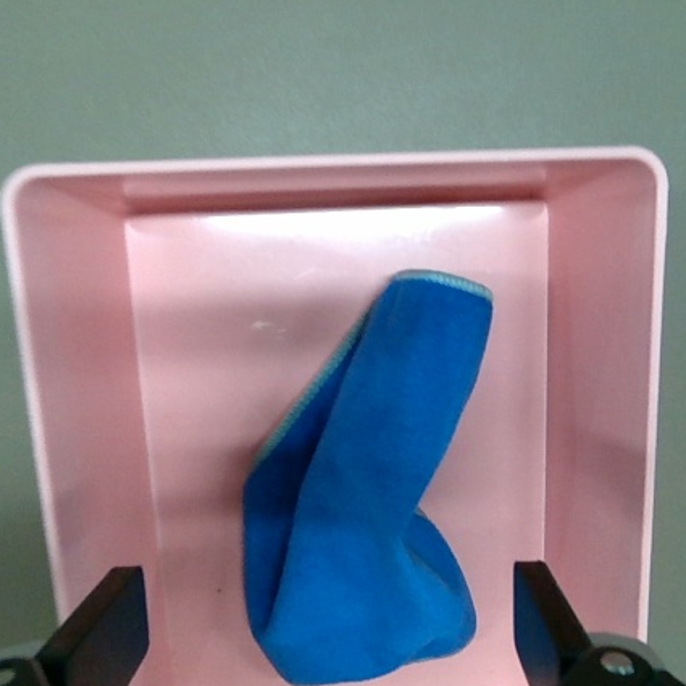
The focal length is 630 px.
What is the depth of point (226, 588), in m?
0.352
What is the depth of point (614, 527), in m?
0.282
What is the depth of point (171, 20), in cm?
30.3
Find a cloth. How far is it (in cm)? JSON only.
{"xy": [362, 488], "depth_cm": 29.3}
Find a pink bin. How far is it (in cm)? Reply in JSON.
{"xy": [338, 171], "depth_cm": 23.6}
